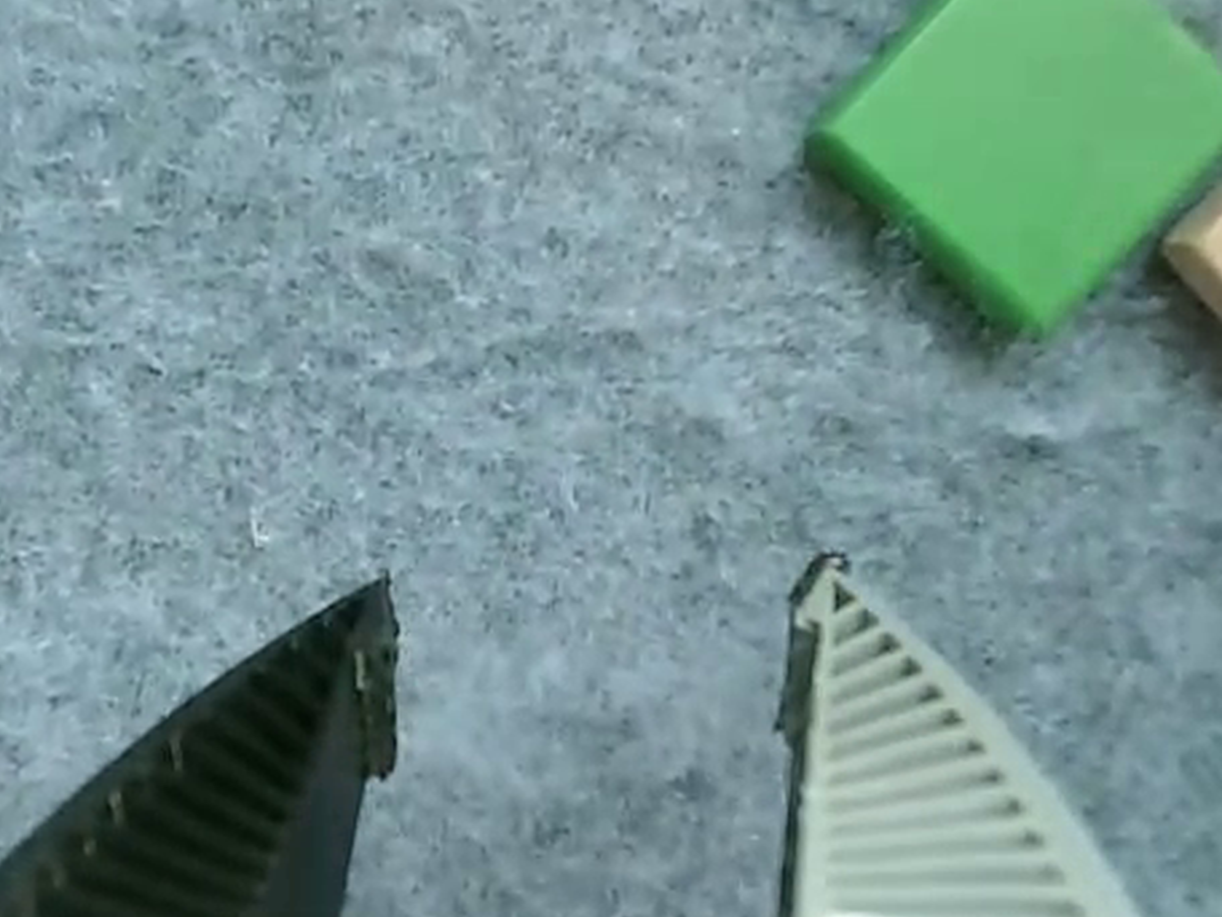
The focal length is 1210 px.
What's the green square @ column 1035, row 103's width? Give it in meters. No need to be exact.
About 0.04 meters.
